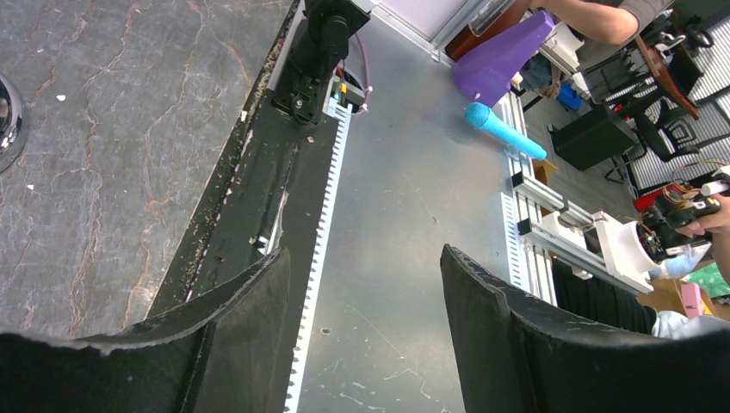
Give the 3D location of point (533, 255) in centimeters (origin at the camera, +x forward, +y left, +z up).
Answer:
(69.4, -30.2, -8.9)

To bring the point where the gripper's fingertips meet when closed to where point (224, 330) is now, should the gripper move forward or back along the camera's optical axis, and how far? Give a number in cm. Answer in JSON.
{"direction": "back", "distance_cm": 7.0}

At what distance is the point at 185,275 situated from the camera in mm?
350

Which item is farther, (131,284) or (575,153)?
(575,153)

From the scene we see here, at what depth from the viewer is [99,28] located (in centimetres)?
40.4

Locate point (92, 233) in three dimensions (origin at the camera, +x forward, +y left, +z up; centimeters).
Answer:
(32.2, 24.3, -2.2)

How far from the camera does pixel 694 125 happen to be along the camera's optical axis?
3.22 meters

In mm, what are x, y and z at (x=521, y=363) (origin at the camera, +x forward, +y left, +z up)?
(72, -29, -30)

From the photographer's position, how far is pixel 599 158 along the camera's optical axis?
2.96 m

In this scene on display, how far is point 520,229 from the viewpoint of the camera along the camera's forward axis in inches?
27.55

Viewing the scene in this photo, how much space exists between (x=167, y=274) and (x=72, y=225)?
86mm

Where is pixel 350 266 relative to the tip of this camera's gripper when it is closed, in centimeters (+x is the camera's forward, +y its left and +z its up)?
(30.5, 2.3, -5.2)

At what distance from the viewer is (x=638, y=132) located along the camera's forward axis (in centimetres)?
332.5

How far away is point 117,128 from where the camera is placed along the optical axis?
0.37 m

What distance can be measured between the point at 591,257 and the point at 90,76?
0.88 m

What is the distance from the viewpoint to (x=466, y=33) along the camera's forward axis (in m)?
0.80

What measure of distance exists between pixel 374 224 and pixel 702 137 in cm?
395.5

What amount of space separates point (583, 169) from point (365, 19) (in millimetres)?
3127

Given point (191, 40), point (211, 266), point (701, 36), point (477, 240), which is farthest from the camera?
point (701, 36)

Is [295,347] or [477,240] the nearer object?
[295,347]

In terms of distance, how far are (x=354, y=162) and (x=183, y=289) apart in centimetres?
28.0

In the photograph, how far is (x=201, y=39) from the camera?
1.561 feet

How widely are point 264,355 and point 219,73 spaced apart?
45.0 centimetres

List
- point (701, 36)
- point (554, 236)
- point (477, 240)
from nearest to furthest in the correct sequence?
point (477, 240), point (554, 236), point (701, 36)

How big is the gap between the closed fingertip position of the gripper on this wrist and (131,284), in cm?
27.4

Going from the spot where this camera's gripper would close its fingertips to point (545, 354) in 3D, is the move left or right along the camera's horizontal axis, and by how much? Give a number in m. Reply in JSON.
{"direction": "right", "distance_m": 0.032}
